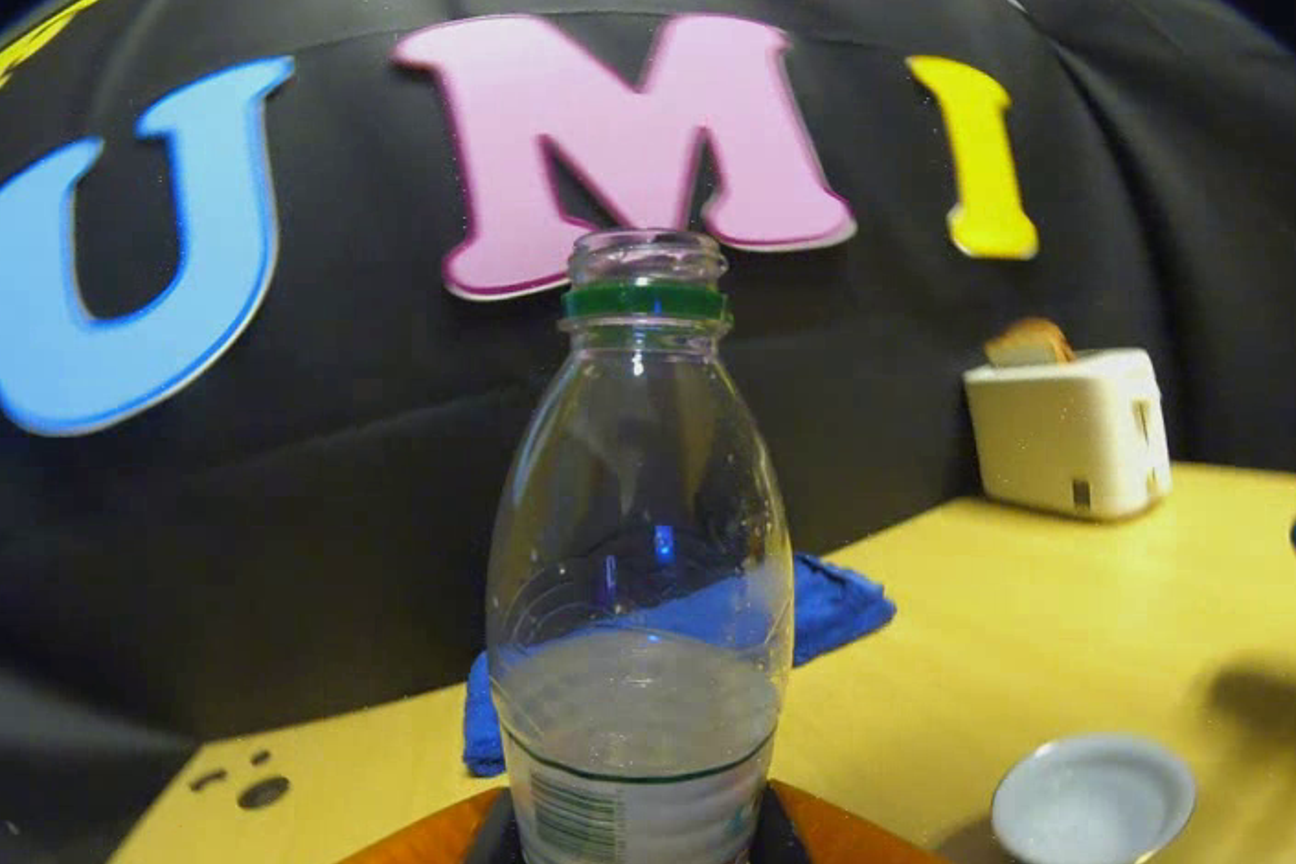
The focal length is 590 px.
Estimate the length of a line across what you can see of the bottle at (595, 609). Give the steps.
True span ~ 5.4 cm
Endpoints: (487, 606), (792, 615)
Span in pixels = sqrt((792 - 487)**2 + (615 - 606)**2) = 305 px
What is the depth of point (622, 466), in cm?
9.1
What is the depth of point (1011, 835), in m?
0.138
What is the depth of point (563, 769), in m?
0.096
